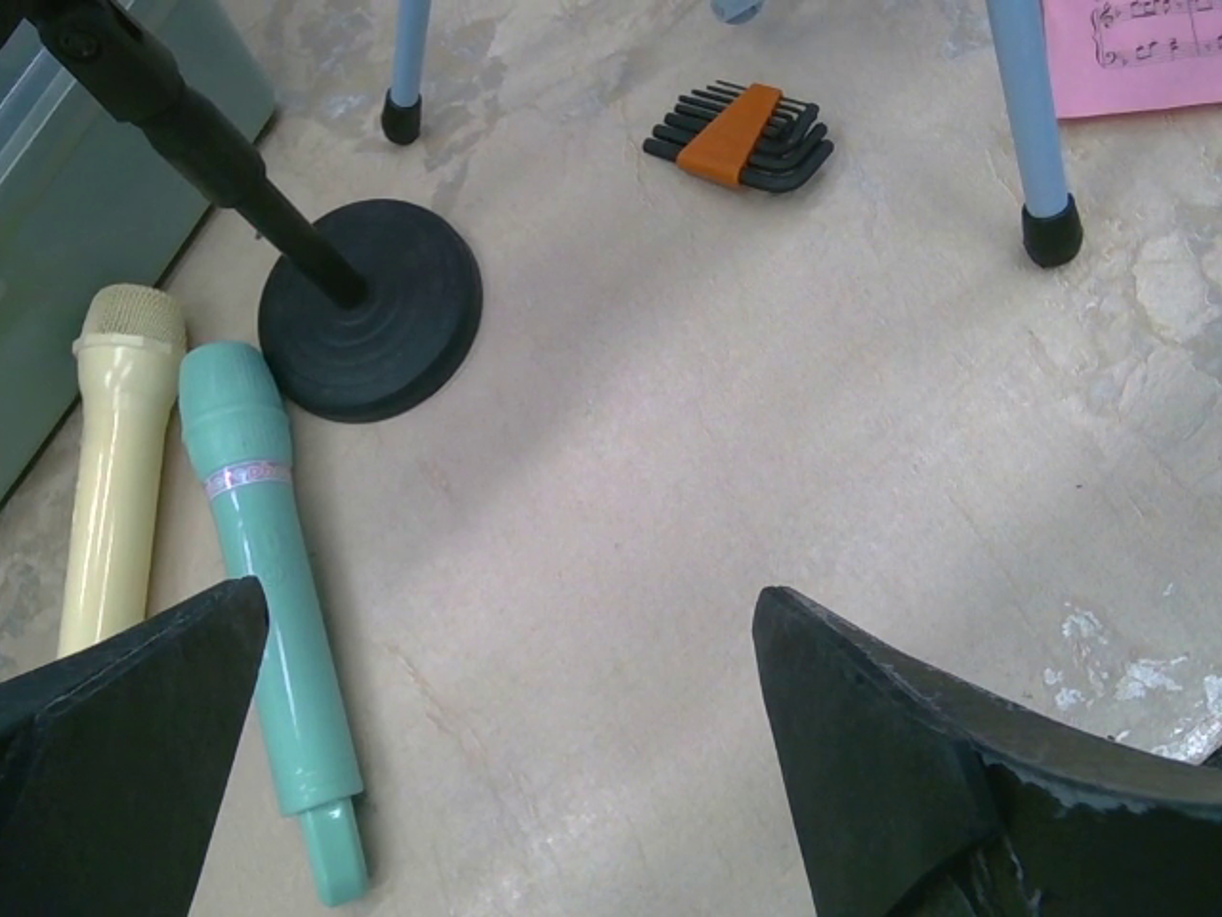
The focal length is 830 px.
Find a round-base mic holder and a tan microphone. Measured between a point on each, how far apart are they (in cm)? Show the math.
Round-base mic holder: pixel (361, 358), depth ≈ 36.9 cm
Tan microphone: pixel (130, 344), depth ≈ 37.0 cm
Difference in the image plane ≈ 10.5 cm
Depth difference = 37.0 - 36.9 = 0.1 cm
Distance = √(difference in the image plane² + depth difference²) = √(10.5² + 0.1²) = 10.5 cm
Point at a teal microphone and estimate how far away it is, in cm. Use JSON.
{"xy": [231, 409], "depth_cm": 35.1}
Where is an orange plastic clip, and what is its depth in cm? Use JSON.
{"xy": [715, 153], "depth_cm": 35.5}
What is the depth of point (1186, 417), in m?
0.295
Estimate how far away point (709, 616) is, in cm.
31.8
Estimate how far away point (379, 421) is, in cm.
37.7
